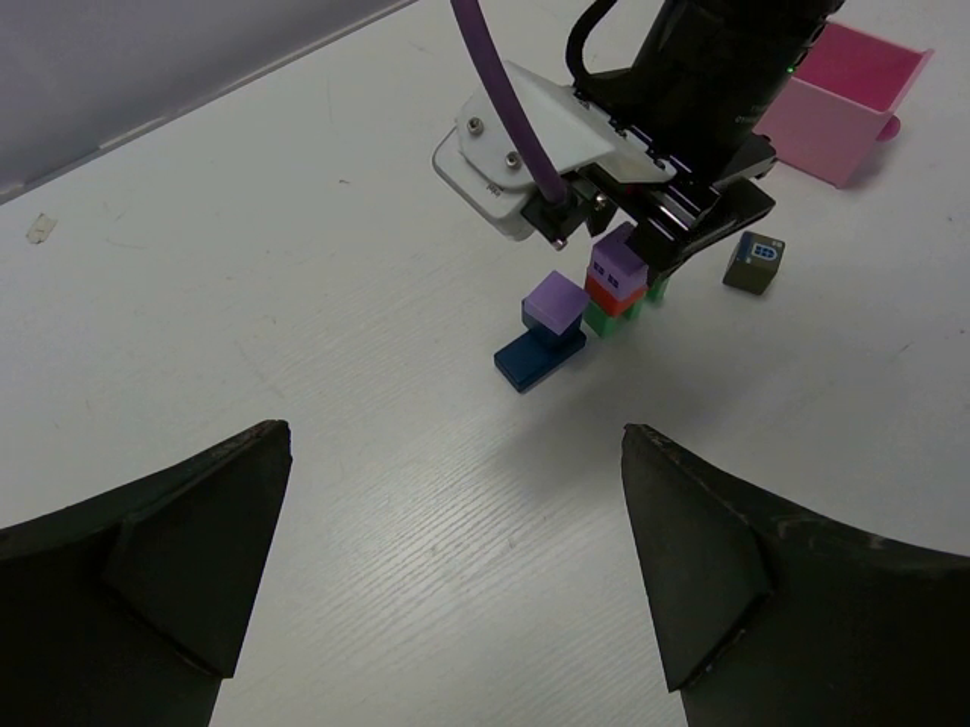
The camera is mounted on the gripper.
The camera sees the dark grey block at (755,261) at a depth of 41 centimeters.
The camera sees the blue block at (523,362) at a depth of 41 centimeters.
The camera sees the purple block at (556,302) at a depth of 37 centimeters.
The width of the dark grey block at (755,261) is 3 centimeters.
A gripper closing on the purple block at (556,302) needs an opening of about 3 centimeters.
